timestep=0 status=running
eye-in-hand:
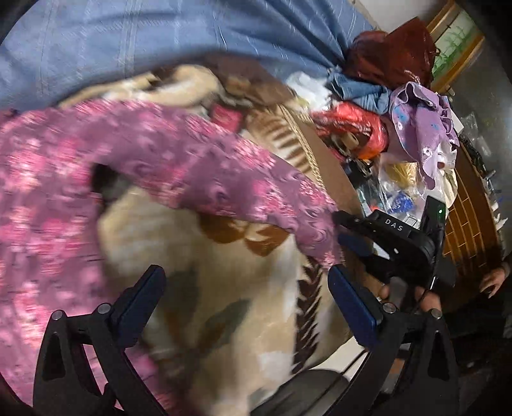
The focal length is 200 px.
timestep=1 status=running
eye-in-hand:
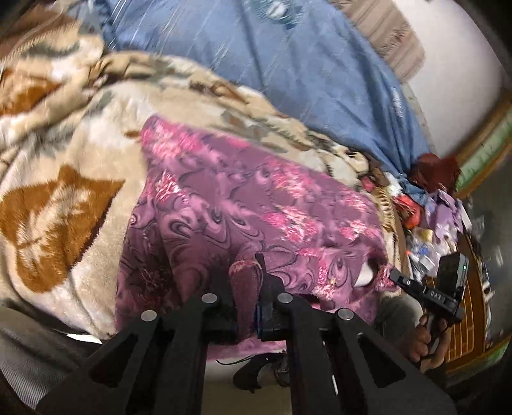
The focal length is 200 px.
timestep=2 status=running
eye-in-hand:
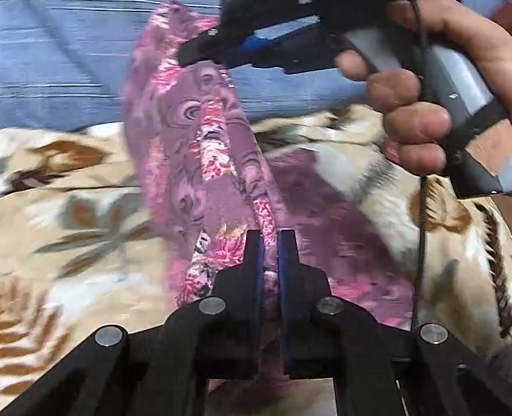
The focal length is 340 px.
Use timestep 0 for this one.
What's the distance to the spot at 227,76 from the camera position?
From the lens, the spot at 227,76 is about 24.3 cm away.

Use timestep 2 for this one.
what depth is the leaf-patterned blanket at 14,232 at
The picture puts the leaf-patterned blanket at 14,232 at a depth of 29.4 cm.

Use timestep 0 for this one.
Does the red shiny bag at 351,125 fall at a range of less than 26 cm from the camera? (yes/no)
No

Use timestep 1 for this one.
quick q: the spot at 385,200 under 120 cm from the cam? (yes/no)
Yes

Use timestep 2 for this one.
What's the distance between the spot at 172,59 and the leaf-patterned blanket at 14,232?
The actual distance between the spot at 172,59 and the leaf-patterned blanket at 14,232 is close to 27.0 cm.

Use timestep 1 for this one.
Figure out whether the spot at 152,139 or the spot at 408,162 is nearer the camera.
From the camera's viewpoint, the closer of the spot at 408,162 and the spot at 152,139 is the spot at 152,139.

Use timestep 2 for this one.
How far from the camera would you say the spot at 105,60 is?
The range from the camera to the spot at 105,60 is 40.1 cm.

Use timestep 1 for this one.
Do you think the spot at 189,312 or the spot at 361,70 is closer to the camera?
Out of the spot at 189,312 and the spot at 361,70, closest to the camera is the spot at 189,312.

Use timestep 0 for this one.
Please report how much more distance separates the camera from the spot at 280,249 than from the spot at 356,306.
The front-to-back separation from the spot at 356,306 back to the spot at 280,249 is 13.6 cm.

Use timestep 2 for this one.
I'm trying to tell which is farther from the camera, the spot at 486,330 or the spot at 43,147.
For the spot at 486,330 versus the spot at 43,147, the deeper object is the spot at 43,147.

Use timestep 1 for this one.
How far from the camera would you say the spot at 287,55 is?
From the lens, the spot at 287,55 is about 36.8 cm away.

